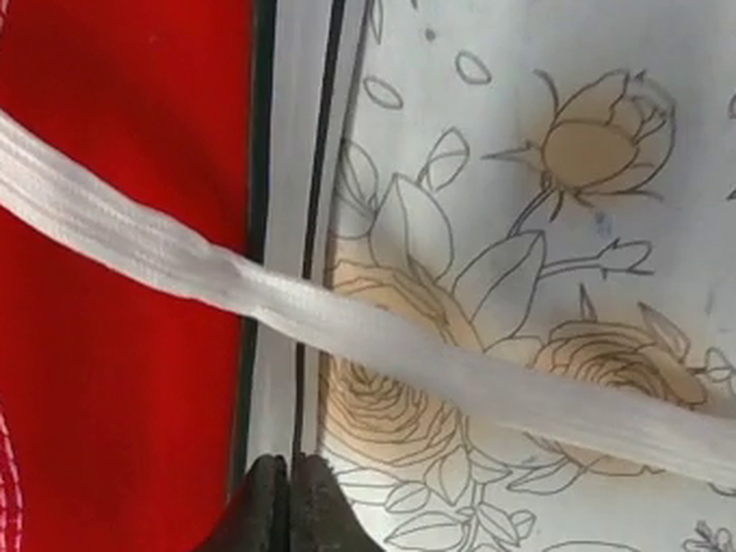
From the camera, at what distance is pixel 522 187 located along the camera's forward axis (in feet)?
0.472

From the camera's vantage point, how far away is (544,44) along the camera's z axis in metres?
0.136

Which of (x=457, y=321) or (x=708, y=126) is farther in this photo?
(x=457, y=321)

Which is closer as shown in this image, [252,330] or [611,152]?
[611,152]

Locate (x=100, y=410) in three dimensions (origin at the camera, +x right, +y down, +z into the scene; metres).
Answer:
(-0.044, 0.022, 0.151)

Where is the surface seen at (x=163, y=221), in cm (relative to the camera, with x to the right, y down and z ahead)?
(-2.9, -0.8, 13.3)

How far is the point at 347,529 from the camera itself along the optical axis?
106 millimetres

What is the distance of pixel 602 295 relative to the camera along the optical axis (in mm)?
143

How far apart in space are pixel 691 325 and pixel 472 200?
37 millimetres

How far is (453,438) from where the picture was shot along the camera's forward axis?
0.164 meters

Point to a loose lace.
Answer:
(669, 421)

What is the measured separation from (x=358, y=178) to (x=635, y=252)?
0.046 metres

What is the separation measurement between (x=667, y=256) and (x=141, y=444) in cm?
8.9

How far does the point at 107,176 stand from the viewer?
138 mm

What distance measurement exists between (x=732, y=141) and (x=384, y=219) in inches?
2.14

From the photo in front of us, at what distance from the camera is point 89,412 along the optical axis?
150 mm

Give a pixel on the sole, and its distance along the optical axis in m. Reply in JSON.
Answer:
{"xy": [317, 44], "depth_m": 0.148}

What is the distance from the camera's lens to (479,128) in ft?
0.474
